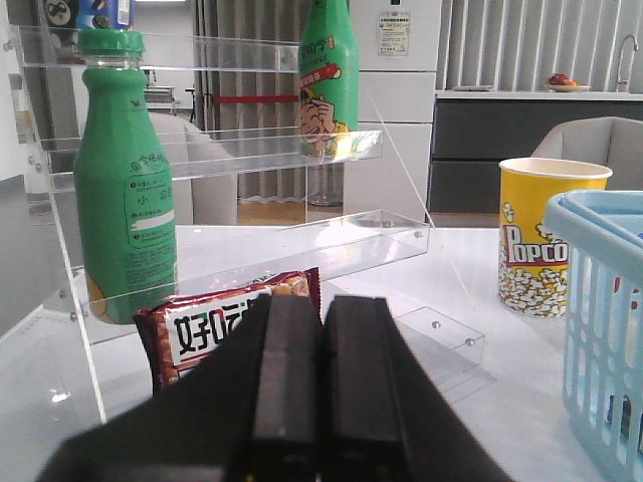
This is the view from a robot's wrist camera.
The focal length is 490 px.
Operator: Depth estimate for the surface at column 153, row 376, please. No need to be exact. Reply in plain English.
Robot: The camera is separated from the surface at column 153, row 376 by 33 cm.
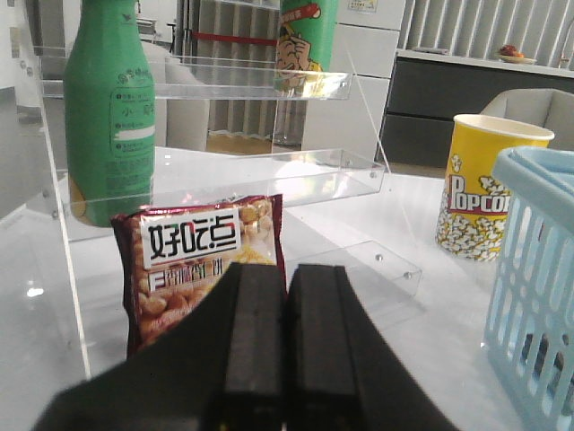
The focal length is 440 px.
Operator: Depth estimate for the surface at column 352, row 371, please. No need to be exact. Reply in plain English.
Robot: The camera is separated from the surface at column 352, row 371 by 7 cm.
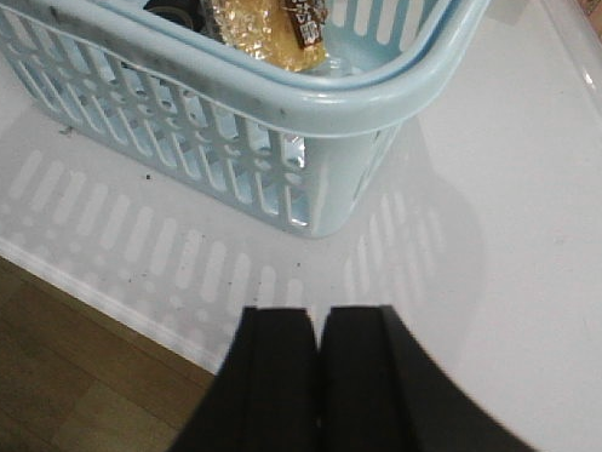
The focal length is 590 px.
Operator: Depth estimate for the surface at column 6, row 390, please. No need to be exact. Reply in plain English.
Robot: The camera is separated from the surface at column 6, row 390 by 114 cm.
